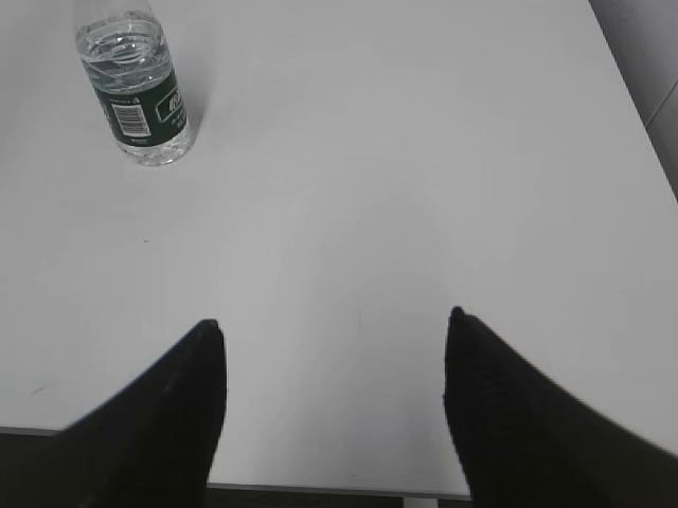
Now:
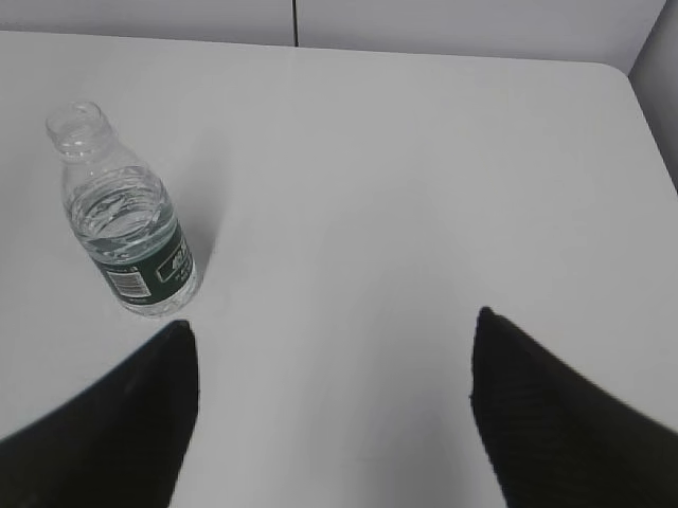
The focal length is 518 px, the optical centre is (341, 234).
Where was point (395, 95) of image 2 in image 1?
out of view
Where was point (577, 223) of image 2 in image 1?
[533, 97]
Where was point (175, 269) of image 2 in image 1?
[171, 111]
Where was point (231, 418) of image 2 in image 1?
[225, 240]
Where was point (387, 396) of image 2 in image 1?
[362, 224]
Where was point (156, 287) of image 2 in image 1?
[155, 126]
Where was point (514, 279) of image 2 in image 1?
[475, 139]
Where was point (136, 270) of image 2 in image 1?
[137, 102]
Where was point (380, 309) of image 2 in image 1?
[356, 161]
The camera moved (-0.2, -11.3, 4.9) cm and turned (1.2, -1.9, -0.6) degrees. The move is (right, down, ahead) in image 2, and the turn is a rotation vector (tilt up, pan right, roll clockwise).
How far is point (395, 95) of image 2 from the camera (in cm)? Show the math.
Same point in image 1: out of view, so can't triangulate
Estimated depth ≈ 56.4 cm
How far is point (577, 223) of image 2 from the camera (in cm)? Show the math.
Same point in image 1: (533, 97)
Lens distortion: small
Corrected for the turn = (533, 97) rotated by (-1.2, 1.9, 0.6) degrees = (553, 109)
Disparity in y = 109 - 223 = -114 px
Pixels from centre = 109 - 234 = -125 px
Depth = (focal length * move down - pixels from centre * move ahead) / disparity = (518 * (-11.3) - (-125) * 4.9) / (-114) = (-5853.4 - (-612.5)) / (-114) = -5240.9 / (-114) = 46.0 cm
